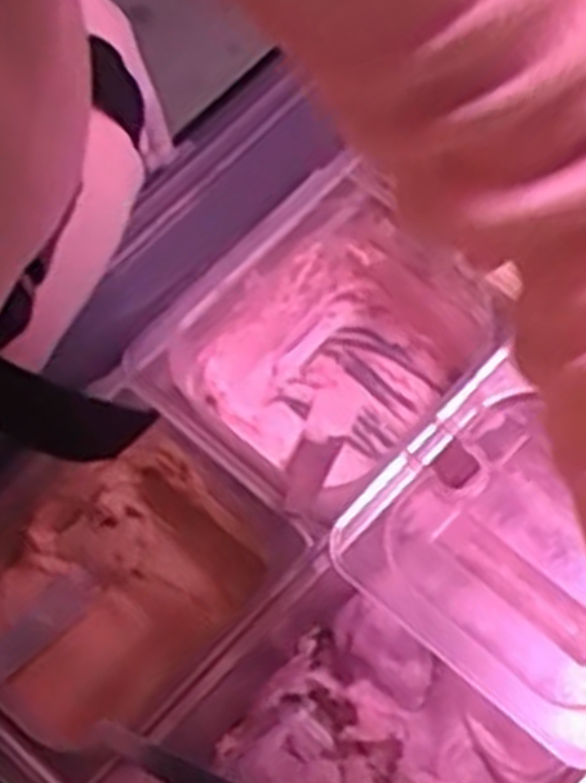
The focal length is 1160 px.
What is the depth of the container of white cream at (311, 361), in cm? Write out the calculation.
Opposite edges: (387, 191), (170, 423)
Physical size: about 17.9 cm
Size in pixels = sqrt((387 - 170)^2 + (423 - 191)^2) = 318 px
Distance from the camera = focal length * physical size / size in pixels = 1160 * 17.9 / 318 = 65.3 cm
